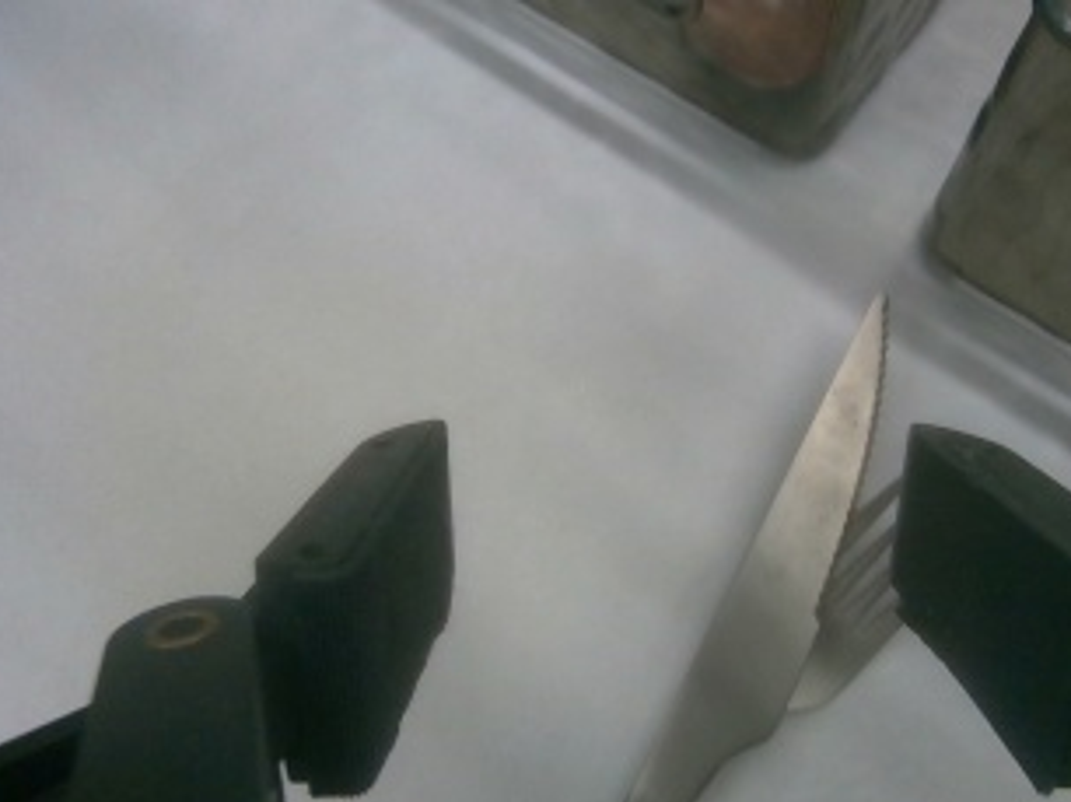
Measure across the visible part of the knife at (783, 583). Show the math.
True size: about 1.8 cm
Edge pixels: (742, 564), (818, 600)
Size in pixels = sqrt((818 - 742)^2 + (600 - 564)^2) = 84 px
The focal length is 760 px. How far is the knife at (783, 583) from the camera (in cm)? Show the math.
Depth = focal length * true size / size in pixels = 760 * 1.8 / 84 = 16.3 cm
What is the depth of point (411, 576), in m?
0.082
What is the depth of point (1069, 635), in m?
0.069
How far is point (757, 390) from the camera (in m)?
0.184
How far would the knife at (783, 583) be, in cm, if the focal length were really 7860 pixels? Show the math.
Depth = focal length * true size / size in pixels = 7860 * 1.8 / 84 = 168.4 cm
